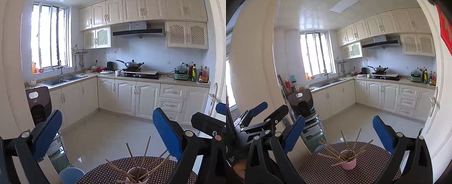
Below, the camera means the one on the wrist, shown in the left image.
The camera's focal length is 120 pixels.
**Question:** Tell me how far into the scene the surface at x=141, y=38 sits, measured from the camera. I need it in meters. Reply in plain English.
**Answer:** About 2.12 m.

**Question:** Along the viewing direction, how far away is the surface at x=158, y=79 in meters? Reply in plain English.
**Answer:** Its depth is about 1.79 m.

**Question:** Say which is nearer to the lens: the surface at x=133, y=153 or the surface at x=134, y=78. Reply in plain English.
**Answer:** the surface at x=133, y=153

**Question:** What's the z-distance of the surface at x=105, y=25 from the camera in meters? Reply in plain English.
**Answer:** Roughly 2.10 m.

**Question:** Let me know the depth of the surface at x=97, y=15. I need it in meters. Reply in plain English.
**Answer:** Its depth is about 2.06 m.

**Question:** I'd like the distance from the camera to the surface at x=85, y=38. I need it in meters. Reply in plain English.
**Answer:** Looks like 2.52 m.

